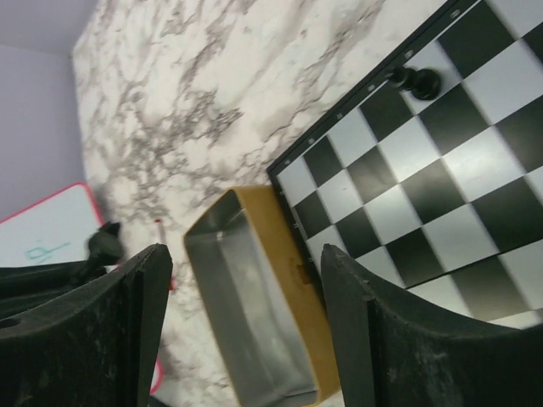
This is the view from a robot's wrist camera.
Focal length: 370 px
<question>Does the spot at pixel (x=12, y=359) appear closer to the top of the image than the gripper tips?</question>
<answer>No</answer>
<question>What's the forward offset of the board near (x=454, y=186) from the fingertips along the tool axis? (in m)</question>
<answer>Approximately 0.068 m</answer>
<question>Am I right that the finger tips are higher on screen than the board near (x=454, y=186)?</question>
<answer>No</answer>
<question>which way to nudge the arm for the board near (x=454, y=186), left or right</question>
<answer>Right</answer>
